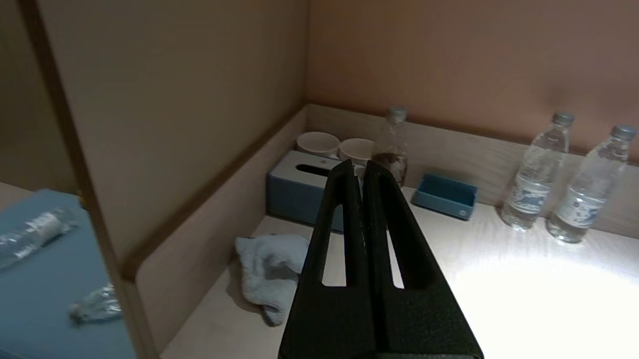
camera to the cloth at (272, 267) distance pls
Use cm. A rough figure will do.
Maybe 56 centimetres.
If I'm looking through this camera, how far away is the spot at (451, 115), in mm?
About 739 millimetres from the camera.
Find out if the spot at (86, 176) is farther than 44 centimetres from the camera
No
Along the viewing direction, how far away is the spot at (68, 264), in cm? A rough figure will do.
Somewhere near 86 centimetres.
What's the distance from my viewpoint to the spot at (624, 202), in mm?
Roughly 696 millimetres.
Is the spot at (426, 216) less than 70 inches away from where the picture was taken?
Yes
